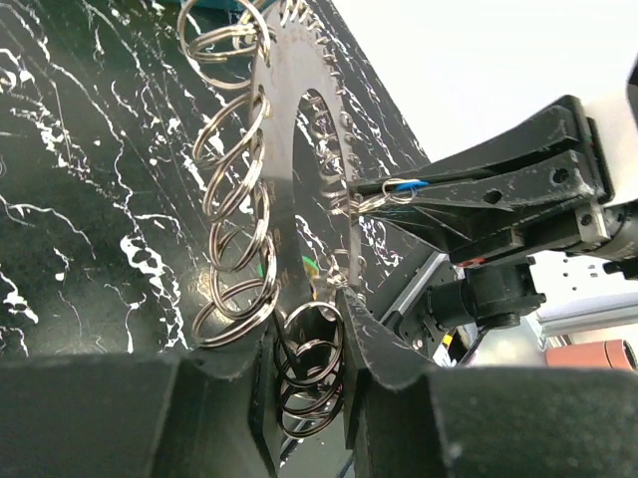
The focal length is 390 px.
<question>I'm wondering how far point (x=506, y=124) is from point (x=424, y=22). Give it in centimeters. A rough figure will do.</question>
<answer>About 23 cm.</answer>
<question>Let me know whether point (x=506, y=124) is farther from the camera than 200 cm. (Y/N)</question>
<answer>N.</answer>
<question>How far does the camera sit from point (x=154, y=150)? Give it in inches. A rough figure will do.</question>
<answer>About 15 in.</answer>
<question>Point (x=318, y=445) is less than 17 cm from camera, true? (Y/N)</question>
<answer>N.</answer>
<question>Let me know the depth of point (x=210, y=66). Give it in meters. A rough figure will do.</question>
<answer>About 0.46 m.</answer>
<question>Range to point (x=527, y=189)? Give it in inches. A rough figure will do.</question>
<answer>About 8 in.</answer>
